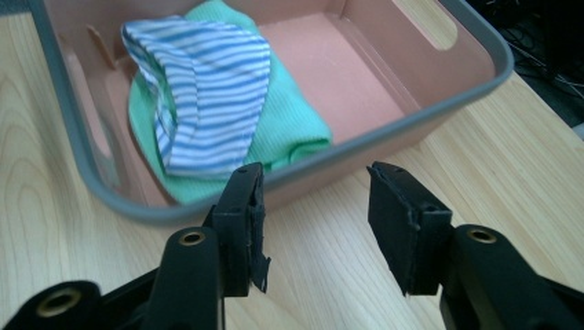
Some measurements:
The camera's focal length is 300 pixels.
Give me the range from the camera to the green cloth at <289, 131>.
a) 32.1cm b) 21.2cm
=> b
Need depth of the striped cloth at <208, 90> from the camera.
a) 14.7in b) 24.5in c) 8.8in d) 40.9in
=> c
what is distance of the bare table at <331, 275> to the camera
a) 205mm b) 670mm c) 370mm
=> a
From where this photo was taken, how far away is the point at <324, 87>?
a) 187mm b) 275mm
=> b
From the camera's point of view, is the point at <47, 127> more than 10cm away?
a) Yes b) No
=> a
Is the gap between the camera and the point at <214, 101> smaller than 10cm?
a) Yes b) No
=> b
